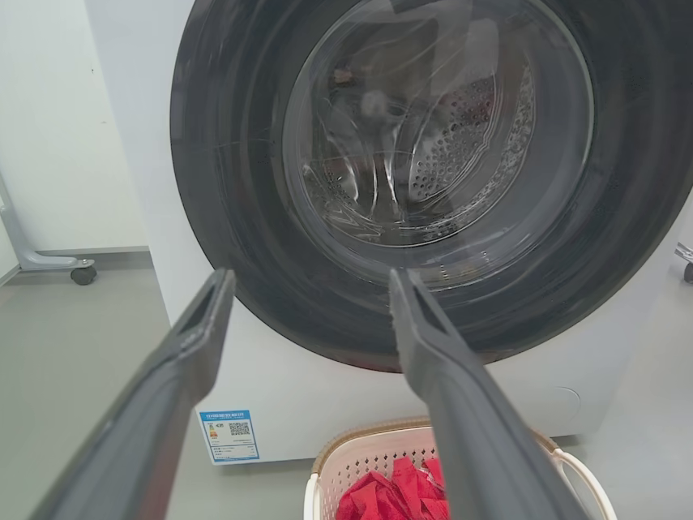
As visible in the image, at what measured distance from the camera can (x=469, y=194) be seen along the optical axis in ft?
1.473

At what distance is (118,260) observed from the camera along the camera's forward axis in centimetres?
112.5

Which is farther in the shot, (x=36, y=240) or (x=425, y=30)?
(x=36, y=240)

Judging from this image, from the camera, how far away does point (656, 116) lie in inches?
14.70

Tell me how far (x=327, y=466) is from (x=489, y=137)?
406 millimetres

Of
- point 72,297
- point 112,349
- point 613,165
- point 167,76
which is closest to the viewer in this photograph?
point 167,76

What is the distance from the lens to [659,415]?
700mm

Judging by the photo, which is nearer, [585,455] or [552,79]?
[552,79]

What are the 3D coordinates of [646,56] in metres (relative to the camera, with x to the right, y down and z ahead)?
(0.251, -0.171, 0.347)

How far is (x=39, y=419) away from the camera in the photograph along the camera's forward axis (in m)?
0.655

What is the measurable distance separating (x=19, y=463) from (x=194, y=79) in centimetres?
68.9

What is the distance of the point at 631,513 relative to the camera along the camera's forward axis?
1.820 feet

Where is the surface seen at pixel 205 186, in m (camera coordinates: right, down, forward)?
(-0.127, -0.067, 0.350)

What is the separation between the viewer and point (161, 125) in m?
0.341

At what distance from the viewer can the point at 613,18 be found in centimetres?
33.1

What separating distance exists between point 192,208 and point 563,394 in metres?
0.554

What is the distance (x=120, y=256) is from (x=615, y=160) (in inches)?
46.33

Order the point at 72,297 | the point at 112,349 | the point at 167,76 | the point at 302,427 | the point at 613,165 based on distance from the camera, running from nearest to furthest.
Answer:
the point at 167,76 → the point at 613,165 → the point at 302,427 → the point at 112,349 → the point at 72,297

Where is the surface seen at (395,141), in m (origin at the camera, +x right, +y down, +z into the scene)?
(0.048, -0.119, 0.408)

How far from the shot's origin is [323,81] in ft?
1.140

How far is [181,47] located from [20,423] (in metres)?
0.742

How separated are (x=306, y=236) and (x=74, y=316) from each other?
2.740ft

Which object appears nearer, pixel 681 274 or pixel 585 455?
pixel 585 455
